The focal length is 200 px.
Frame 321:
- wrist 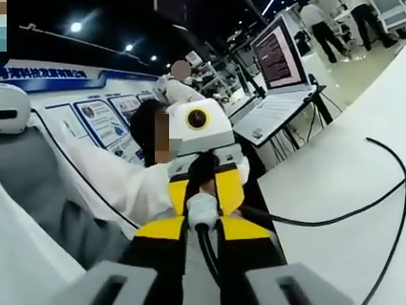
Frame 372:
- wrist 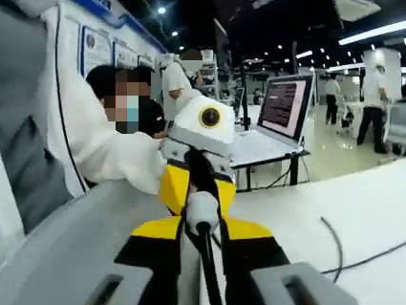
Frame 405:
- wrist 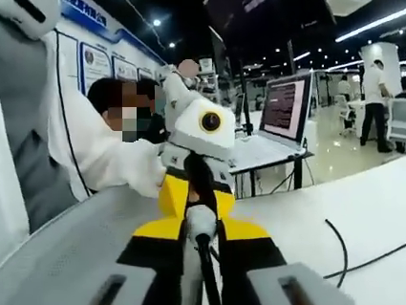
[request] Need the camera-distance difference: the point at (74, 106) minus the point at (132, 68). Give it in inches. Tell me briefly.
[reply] -106.6 in.
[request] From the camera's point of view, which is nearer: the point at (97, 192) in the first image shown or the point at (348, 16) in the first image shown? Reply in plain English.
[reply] The point at (97, 192) in the first image shown, by the look of it.
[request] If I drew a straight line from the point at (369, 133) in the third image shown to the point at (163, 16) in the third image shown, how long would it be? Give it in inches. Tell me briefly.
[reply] Roughly 183.3 in in a straight line.
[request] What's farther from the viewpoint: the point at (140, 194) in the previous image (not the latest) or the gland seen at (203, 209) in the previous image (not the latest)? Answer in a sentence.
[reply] It's the point at (140, 194) in the previous image (not the latest).
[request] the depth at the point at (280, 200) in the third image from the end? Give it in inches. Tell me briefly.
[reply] 19.2 in.
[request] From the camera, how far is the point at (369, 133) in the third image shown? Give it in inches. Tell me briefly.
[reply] Maybe 113.5 in.
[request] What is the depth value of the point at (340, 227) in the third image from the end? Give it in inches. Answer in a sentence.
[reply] I'd say 11.4 in.
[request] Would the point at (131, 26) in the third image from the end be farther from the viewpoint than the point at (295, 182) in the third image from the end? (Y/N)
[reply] Y.
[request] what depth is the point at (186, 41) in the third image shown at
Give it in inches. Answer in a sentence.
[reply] It's roughly 170.0 in from the lens.
